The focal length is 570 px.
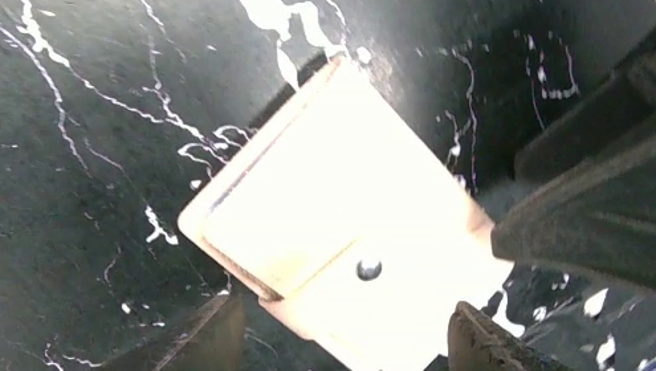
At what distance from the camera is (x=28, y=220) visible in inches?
7.24

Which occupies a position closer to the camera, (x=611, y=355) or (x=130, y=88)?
(x=130, y=88)

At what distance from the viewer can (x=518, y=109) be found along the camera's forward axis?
0.22m

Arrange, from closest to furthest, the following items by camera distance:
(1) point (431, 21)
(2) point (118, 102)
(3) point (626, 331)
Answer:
(2) point (118, 102), (1) point (431, 21), (3) point (626, 331)

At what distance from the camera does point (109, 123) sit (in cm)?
18.4

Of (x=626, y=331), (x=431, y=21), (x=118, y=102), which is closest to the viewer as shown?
(x=118, y=102)

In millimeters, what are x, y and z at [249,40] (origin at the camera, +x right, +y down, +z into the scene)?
(-25, -46, 190)

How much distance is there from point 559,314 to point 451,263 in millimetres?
85

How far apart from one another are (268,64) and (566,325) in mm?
182

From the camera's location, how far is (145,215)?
0.19 meters

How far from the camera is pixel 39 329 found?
0.632ft

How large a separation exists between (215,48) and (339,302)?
94 millimetres

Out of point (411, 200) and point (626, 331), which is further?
point (626, 331)

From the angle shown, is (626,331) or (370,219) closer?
(370,219)

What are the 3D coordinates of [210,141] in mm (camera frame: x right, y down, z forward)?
(-39, -14, 194)

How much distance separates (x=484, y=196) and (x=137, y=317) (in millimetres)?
140

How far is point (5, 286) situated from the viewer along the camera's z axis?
0.612 feet

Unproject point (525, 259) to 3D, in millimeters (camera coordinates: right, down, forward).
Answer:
(65, 24, 184)

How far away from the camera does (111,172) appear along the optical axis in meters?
0.19

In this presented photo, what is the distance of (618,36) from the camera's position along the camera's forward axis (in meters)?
0.23

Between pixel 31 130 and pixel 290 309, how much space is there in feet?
0.32

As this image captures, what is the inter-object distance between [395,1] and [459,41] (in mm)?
28

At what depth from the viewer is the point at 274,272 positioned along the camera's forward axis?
193 millimetres
